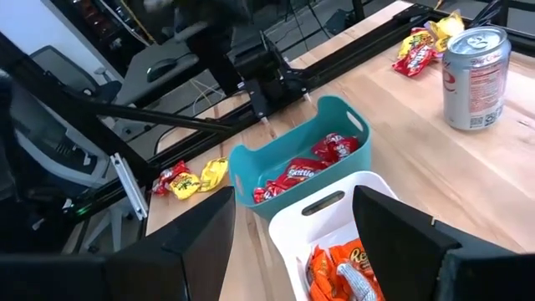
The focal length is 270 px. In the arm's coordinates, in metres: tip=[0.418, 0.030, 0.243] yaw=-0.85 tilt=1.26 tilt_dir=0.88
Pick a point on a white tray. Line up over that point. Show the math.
White tray: at (326, 229)
Where the gripper would land: below the picture
Error right in the picture ≈ -0.045 m
Error up in the picture ≈ 0.131 m
Picture right, in the arm's axes = (cos(yaw), sin(yaw)) = (cos(-0.85), sin(-0.85)) = (0.660, -0.751)
Picture up, in the arm's axes = (-sin(yaw), cos(yaw)) = (0.751, 0.660)
Move = error right × picture right + error up × picture up = -0.045 × (0.660, -0.751) + 0.131 × (0.751, 0.660) = (0.069, 0.120) m
New position = tip + move = (0.418, 0.030) + (0.069, 0.120) = (0.487, 0.150) m
Distance to move = √(0.069² + 0.120²) = 0.138 m
Lined up to begin with (within 0.02 m)? 0.138 ≥ 0.02, so no
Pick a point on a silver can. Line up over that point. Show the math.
Silver can: at (478, 51)
Where the gripper would land: below the picture
Error right in the picture ≈ 0.185 m
Error up in the picture ≈ 0.229 m
Picture right, in the arm's axes = (cos(yaw), sin(yaw)) = (cos(-0.85), sin(-0.85)) = (0.660, -0.751)
Picture up, in the arm's axes = (-sin(yaw), cos(yaw)) = (0.751, 0.660)
Move = error right × picture right + error up × picture up = 0.185 × (0.660, -0.751) + 0.229 × (0.751, 0.660) = (0.294, 0.012) m
New position = tip + move = (0.418, 0.030) + (0.294, 0.012) = (0.712, 0.042) m
Distance to move = √(0.294² + 0.012²) = 0.294 m
Lined up to begin with (within 0.02 m)? 0.294 ≥ 0.02, so no
